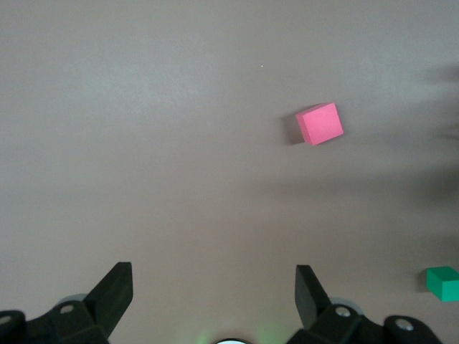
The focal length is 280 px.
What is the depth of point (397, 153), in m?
0.56
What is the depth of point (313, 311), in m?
0.12
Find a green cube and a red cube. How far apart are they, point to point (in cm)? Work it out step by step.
Green cube: at (443, 282), depth ≈ 57.7 cm
Red cube: at (319, 124), depth ≈ 49.4 cm
Difference across the image ≈ 42.6 cm
Depth difference = 57.7 - 49.4 = 8.3 cm
Total distance = √(difference across the image² + depth difference²) = √(42.6² + 8.3²) = 43.4 cm
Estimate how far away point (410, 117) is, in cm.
54.6
